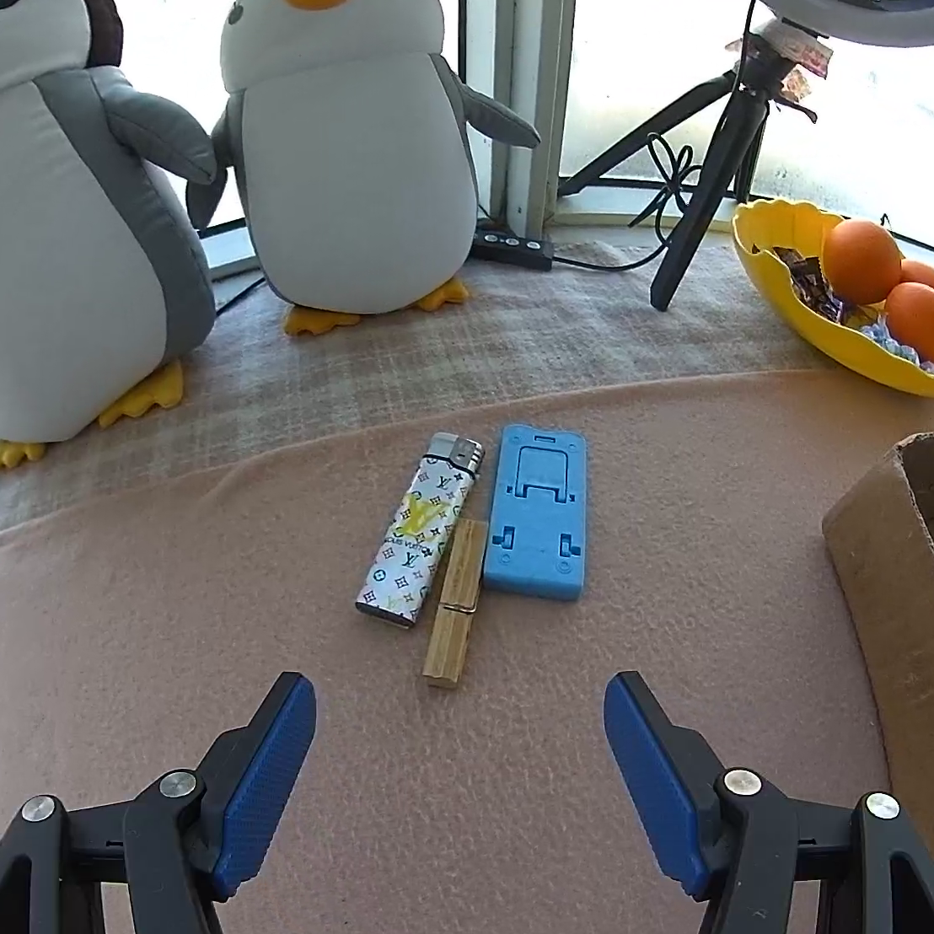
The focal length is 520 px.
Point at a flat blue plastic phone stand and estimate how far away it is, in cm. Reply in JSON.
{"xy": [539, 515], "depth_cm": 19.7}
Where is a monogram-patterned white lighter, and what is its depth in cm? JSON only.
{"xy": [418, 542], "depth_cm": 18.6}
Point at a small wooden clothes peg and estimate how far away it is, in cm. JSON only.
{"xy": [452, 608], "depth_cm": 17.3}
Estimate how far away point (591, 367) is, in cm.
25.0
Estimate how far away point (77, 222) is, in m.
0.153
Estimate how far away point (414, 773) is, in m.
0.157
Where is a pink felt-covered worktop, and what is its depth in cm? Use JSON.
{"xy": [50, 658], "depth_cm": 17.1}
